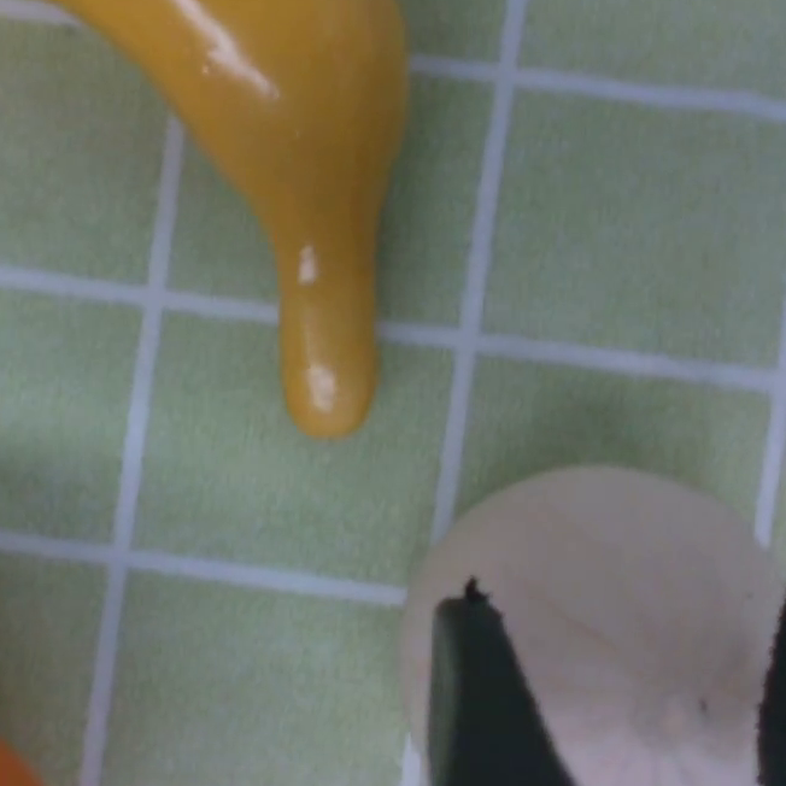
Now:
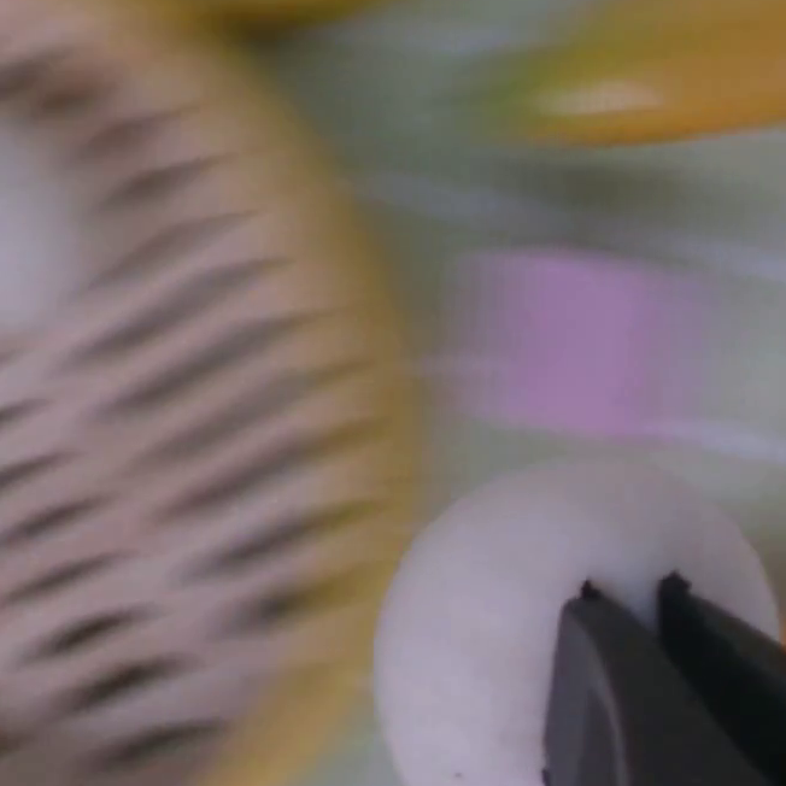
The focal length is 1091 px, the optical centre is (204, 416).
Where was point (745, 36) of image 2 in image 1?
out of view
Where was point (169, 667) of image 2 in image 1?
out of view
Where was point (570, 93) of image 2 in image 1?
out of view
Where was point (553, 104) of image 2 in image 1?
out of view
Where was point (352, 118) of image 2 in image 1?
out of view
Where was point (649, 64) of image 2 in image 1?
out of view
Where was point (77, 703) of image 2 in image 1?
out of view
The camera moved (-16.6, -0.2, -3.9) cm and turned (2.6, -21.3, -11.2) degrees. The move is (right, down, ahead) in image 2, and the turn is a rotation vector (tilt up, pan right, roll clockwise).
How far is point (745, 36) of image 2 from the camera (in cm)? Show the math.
Same point in image 1: out of view, so can't triangulate
Estimated depth: about 22.7 cm
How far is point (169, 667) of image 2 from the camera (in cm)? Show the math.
Same point in image 1: out of view, so can't triangulate
Estimated depth: about 24.8 cm
